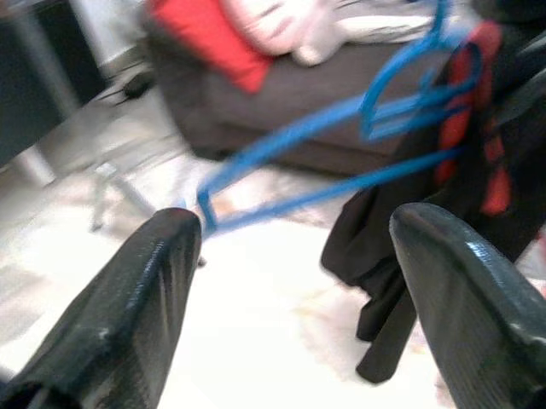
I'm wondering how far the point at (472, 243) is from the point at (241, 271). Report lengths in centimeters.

Around 93.0 centimeters, point to point.

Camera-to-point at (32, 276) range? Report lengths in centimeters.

99.7 centimeters from the camera.

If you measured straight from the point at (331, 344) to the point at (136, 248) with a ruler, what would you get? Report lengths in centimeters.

Straight line: 85.8 centimeters.

